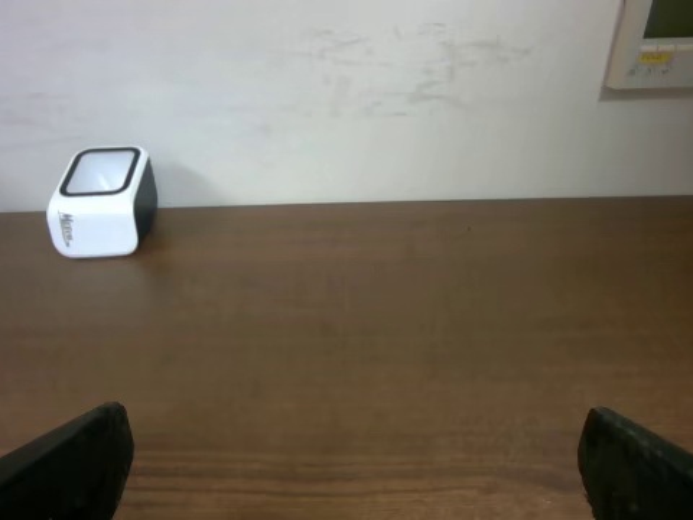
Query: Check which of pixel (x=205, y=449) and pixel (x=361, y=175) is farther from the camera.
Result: pixel (x=361, y=175)
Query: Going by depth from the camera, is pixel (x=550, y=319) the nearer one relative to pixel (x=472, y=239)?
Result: yes
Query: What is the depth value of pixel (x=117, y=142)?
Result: about 0.599 m
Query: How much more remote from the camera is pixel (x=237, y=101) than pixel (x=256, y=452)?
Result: about 0.286 m
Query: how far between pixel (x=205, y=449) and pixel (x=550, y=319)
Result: about 0.294 m
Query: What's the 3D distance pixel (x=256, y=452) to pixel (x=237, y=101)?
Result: about 0.432 m
